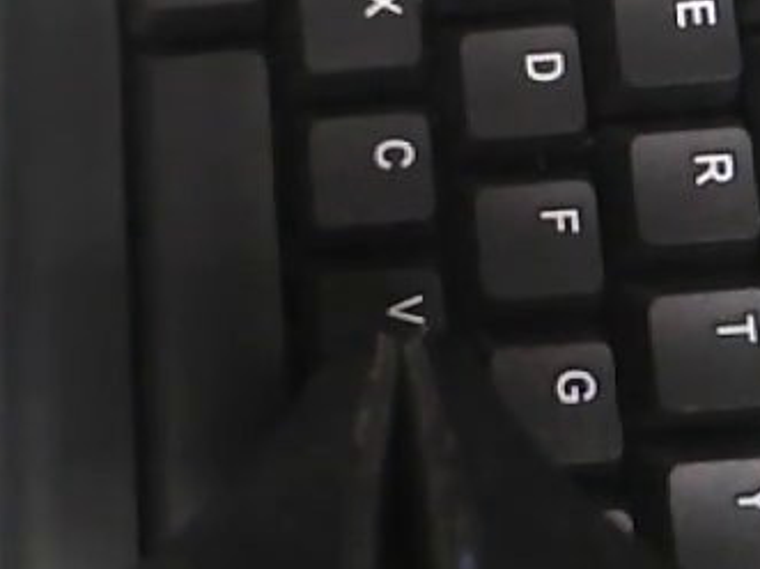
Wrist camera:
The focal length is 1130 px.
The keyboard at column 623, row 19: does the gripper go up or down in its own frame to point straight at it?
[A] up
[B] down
A
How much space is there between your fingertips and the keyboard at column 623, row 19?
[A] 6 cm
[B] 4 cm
A
